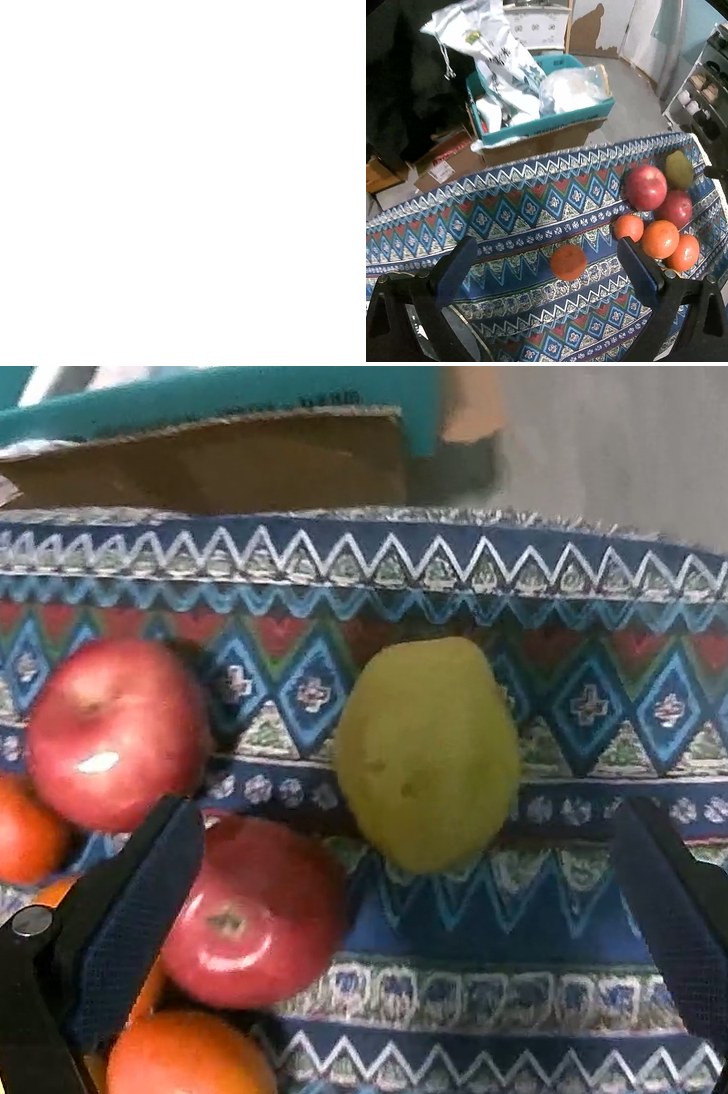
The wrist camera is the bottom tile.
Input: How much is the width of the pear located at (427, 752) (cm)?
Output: About 6.1 cm.
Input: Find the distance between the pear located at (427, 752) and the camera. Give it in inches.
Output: 6.8 in.
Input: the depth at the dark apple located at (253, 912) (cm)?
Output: About 16.4 cm.
